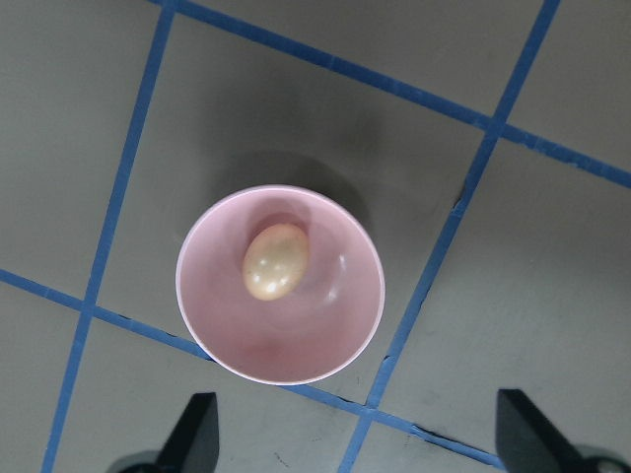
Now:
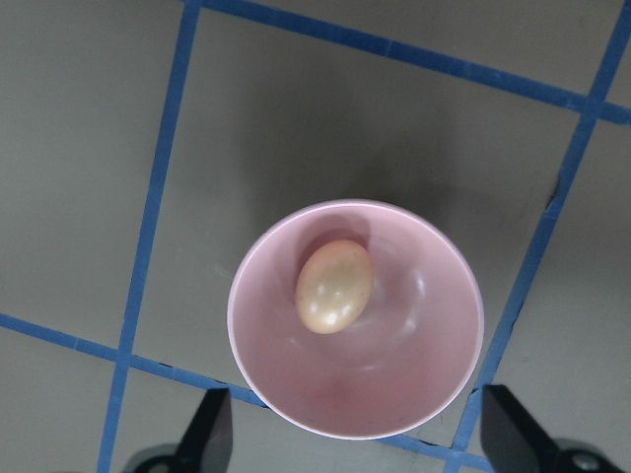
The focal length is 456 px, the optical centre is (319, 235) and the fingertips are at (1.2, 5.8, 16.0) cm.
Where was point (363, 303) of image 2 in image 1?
[299, 277]
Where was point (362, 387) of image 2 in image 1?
[289, 344]
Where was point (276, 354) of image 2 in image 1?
[219, 313]
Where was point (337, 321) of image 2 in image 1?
[276, 290]
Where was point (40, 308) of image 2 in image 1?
[18, 260]
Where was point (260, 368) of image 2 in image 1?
[204, 324]
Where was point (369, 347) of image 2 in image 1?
[300, 314]
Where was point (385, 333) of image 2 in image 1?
[313, 302]
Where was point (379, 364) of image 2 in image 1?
[304, 327]
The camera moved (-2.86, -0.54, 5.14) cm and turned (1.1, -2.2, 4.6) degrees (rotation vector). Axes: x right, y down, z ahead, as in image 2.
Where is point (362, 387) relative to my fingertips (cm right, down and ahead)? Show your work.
In image 1: (289, 344)
Lens distortion: small
Corrected for the turn = (289, 344) rotated by (-1.1, 2.2, -4.6) degrees = (316, 354)
Parallax in x = 316 - 362 = -46 px
Pixels from centre = 316 - 319 = -3 px
Depth = (focal length * move right - pixels from centre * move ahead) / parallax = (456 * (-2.86) - (-3) * 5.14) / (-46) = (-1304.16 - (-15.42)) / (-46) = -1288.74 / (-46) = 28.0 cm
Right of the camera = (x - centre x) * depth / focal length = (362 - 319) * 28.0 / 456 = 2.6 cm
Down from the camera = (y - centre y) * depth / focal length = (387 - 235) * 28.0 / 456 = 9.3 cm
From the fingertips = (right, down, depth) - fingertips = (2.6, 9.3, 28.0) - (1.2, 5.8, 16.0) = (1.4, 3.5, 12.0) cm
Between the fingers? no
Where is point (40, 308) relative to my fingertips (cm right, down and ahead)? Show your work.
In image 1: (18, 260)
Lens distortion: small
Corrected for the turn = (18, 260) rotated by (-1.1, 2.2, -4.6) degrees = (45, 291)
Parallax in y = 291 - 308 = -17 px
Pixels from centre = 291 - 235 = 56 px
Depth = (focal length * move down - pixels from centre * move ahead) / parallax = (456 * (-0.54) - 56 * 5.14) / (-17) = (-246.24 - 287.84) / (-17) = -534.08 / (-17) = 31.4 cm
Right of the camera = (x - centre x) * depth / focal length = (40 - 319) * 31.4 / 456 = -19.2 cm
Down from the camera = (y - centre y) * depth / focal length = (308 - 235) * 31.4 / 456 = 5.0 cm
From the fingertips = (right, down, depth) - fingertips = (-19.2, 5.0, 31.4) - (1.2, 5.8, 16.0) = (-20.4, -0.8, 15.4) cm
Between the fingers? no
